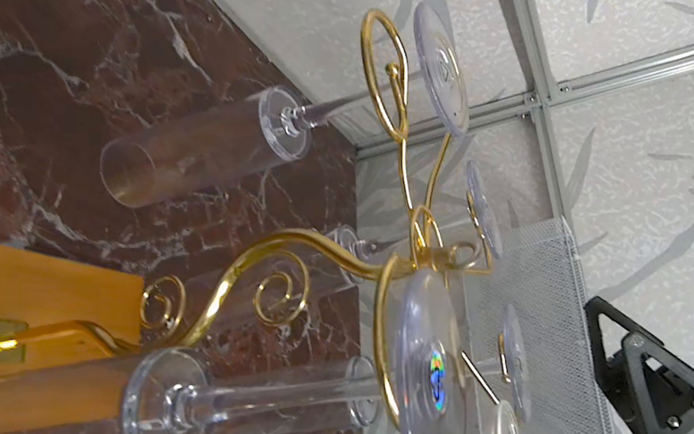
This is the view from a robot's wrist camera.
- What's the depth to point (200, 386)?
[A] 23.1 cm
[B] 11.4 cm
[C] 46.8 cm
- [A]
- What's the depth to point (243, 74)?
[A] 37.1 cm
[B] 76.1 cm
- [B]
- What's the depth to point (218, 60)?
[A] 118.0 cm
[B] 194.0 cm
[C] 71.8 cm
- [C]
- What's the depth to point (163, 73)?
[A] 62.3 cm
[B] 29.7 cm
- [A]
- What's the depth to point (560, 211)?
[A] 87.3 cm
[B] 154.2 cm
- [A]
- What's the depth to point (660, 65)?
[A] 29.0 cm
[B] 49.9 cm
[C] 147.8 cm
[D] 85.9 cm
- [D]
